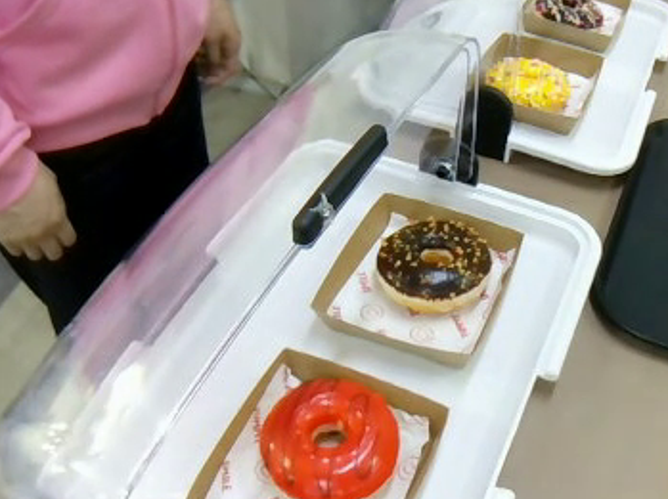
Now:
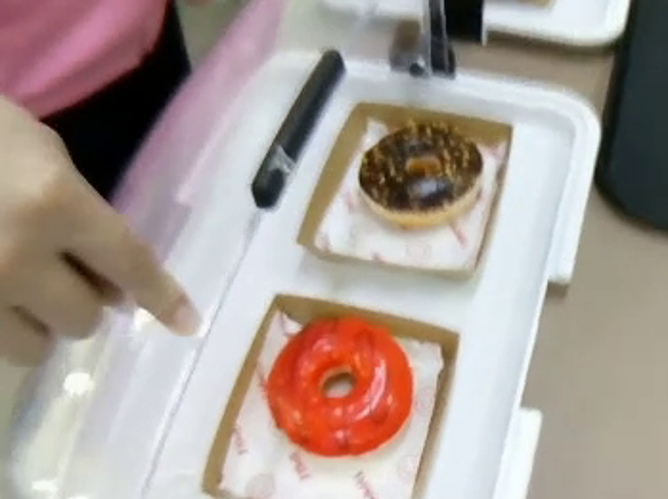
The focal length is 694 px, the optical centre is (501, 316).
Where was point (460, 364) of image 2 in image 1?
[445, 440]
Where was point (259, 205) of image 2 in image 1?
[296, 241]
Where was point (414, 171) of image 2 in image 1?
[428, 260]
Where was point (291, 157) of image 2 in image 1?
[333, 205]
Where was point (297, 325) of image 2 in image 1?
[298, 381]
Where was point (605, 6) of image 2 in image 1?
[621, 140]
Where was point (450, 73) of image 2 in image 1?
[473, 180]
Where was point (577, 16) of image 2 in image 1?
[594, 146]
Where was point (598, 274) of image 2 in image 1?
[584, 379]
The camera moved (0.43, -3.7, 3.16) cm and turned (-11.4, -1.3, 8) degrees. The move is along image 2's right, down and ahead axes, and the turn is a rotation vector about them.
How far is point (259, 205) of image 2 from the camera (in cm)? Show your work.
Same point in image 1: (296, 241)
Lens distortion: too large to triangulate
Estimated depth ≈ 28.6 cm
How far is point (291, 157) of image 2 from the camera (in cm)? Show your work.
Same point in image 1: (333, 205)
Lens distortion: too large to triangulate
Estimated depth ≈ 29.4 cm
